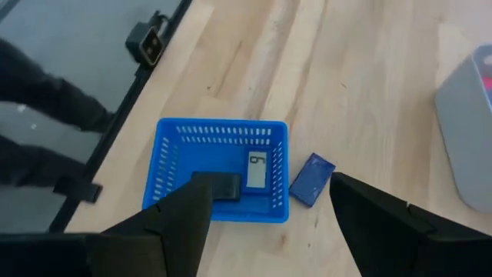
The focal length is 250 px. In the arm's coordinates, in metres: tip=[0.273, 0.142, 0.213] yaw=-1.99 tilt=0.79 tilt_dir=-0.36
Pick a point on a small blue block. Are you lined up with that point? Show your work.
Small blue block: pixel (311, 179)
Where the gripper would land, going straight down: (267, 223)
Error right in the picture ≈ 0.056 m
Error up in the picture ≈ 0.056 m
Picture right, in the arm's axes = (cos(yaw), sin(yaw)) = (cos(-1.99), sin(-1.99)) = (-0.407, -0.913)
Picture up, in the arm's axes = (-sin(yaw), cos(yaw)) = (0.913, -0.407)
Move = error right × picture right + error up × picture up = 0.056 × (-0.407, -0.913) + 0.056 × (0.913, -0.407) = (0.028, -0.074) m
New position = tip + move = (0.273, 0.142) + (0.028, -0.074) = (0.301, 0.068) m
Distance to move = √(0.028² + (-0.074)²) = 0.079 m
Lined up (within 0.02 m)? 0.079 ≥ 0.02, so no
